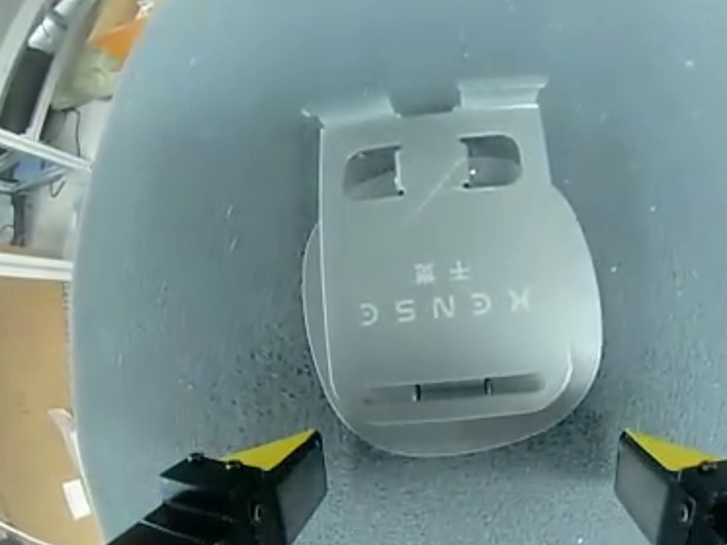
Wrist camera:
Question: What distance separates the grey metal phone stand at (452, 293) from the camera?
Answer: Measured from the camera, the grey metal phone stand at (452, 293) is 95 mm away.

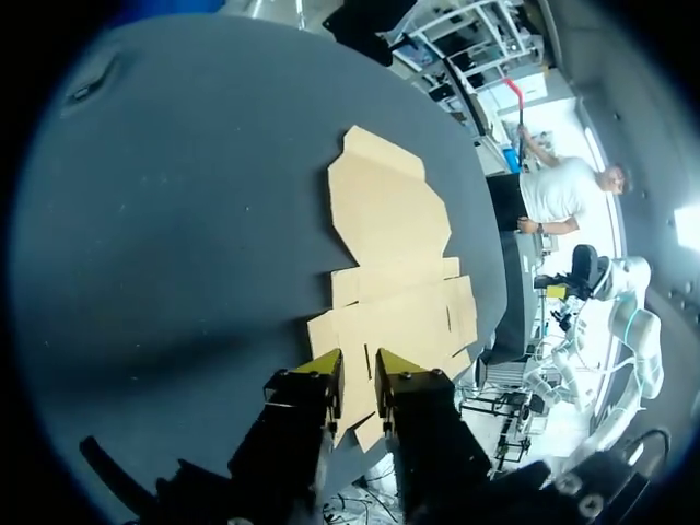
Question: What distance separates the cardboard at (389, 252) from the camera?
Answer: Measured from the camera, the cardboard at (389, 252) is 287 mm away.

